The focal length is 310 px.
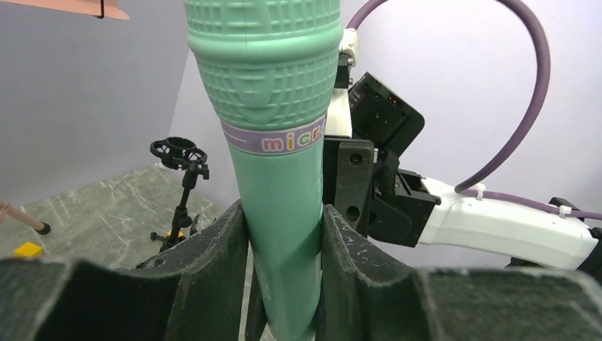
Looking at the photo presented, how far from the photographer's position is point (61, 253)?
0.544 meters

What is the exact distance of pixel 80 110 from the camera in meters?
0.611

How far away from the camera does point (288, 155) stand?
0.103 meters

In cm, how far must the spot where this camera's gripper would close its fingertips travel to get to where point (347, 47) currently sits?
11.1

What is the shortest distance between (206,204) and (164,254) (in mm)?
772

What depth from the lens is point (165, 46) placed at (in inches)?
28.10

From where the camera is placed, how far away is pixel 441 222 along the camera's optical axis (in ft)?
0.990

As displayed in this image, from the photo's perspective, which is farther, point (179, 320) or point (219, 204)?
point (219, 204)

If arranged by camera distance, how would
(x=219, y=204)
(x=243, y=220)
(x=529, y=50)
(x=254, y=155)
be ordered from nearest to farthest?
(x=254, y=155) → (x=243, y=220) → (x=529, y=50) → (x=219, y=204)

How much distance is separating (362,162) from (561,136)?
0.581 meters

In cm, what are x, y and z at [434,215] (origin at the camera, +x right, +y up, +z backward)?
(13.1, -4.2, -29.8)

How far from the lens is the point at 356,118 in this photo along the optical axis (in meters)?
0.263

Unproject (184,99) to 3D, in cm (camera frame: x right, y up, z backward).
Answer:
(-31.3, 19.7, -83.0)

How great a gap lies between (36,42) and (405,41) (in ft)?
2.119

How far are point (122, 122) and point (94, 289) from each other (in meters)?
0.791

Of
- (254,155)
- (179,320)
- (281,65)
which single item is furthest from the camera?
(254,155)

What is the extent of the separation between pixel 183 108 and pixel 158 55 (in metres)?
0.161

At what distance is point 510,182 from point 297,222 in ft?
2.101

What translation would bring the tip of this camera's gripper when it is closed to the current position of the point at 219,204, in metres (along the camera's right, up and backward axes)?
(-0.225, -0.074, -0.730)

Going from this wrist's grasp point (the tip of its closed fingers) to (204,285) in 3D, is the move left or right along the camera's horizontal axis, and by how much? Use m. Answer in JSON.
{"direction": "left", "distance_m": 0.017}

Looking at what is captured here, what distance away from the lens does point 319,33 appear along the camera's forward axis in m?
0.081

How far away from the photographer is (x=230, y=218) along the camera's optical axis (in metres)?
0.117

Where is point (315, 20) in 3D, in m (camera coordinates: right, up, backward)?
(0.004, 0.039, -0.079)

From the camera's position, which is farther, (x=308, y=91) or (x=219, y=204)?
(x=219, y=204)

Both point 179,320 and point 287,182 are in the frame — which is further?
point 287,182

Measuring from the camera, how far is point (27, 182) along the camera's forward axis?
23.11 inches

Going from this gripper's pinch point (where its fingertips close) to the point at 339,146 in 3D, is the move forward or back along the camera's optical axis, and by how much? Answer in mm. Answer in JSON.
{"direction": "forward", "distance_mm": 40}
